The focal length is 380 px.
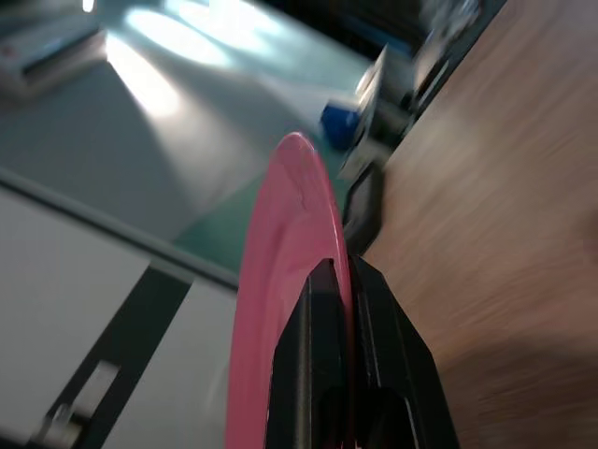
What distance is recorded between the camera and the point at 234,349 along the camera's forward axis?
24.3cm

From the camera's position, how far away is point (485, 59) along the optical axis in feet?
1.499

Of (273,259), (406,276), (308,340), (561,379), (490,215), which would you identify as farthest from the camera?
(406,276)

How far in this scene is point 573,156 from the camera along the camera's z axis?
0.748ft

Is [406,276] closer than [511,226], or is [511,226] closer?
[511,226]

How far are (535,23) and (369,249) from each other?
33.6cm

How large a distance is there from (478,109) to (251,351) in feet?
1.142

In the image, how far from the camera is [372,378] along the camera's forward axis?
0.066 m

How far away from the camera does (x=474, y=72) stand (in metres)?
0.475

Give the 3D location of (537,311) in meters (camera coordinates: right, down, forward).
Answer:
(0.126, 0.048, 0.199)

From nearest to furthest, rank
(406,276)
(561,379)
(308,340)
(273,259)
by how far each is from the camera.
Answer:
(308,340), (561,379), (273,259), (406,276)

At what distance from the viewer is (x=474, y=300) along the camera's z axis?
0.260 meters

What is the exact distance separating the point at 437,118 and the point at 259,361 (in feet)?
1.458

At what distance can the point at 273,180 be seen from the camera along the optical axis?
0.214 metres

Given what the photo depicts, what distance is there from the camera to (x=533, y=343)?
0.632 ft

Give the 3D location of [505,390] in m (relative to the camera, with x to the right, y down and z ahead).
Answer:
(0.108, 0.090, 0.198)

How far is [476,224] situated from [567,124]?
92 mm

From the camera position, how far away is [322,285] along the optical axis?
0.276 ft

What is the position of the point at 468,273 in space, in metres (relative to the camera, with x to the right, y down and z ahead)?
(0.126, 0.040, 0.282)

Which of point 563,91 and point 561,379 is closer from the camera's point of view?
point 561,379

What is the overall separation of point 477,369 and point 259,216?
0.160m

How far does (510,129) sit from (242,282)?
257mm

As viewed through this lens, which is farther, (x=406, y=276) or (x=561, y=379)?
(x=406, y=276)
